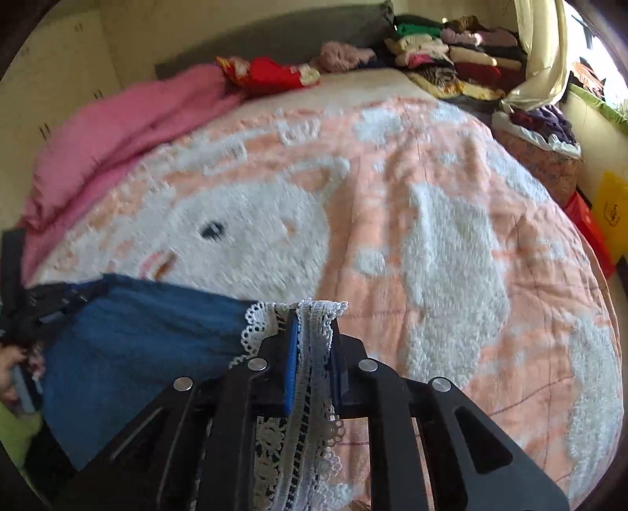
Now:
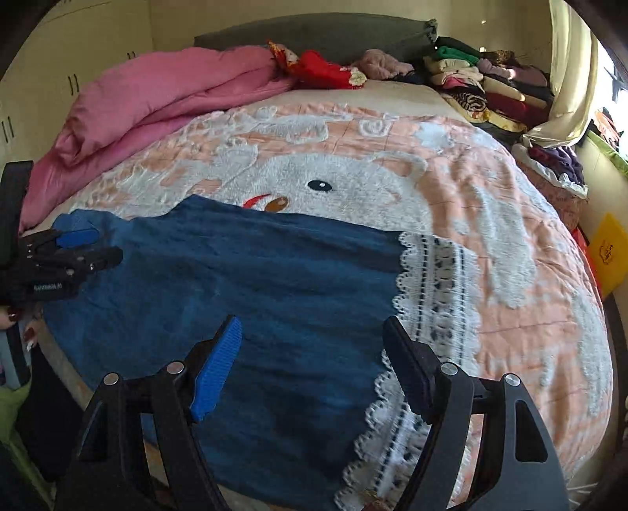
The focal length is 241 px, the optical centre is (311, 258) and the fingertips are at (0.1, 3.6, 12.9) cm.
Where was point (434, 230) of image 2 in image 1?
[322, 278]
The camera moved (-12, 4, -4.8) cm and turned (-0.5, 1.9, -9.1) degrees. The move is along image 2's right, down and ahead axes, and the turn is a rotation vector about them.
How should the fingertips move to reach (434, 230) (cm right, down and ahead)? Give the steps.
Same point in image 1: (322, 278)
Lens distortion: too large to triangulate
Estimated depth ~ 21.1 cm
Right of the camera ~ 11.9 cm
Down from the camera ~ -2.7 cm
Offset = (right, down, depth) - fingertips = (11.9, -2.7, 21.1) - (0.1, 3.6, 12.9) = (11.8, -6.3, 8.2) cm
Between the fingers? no
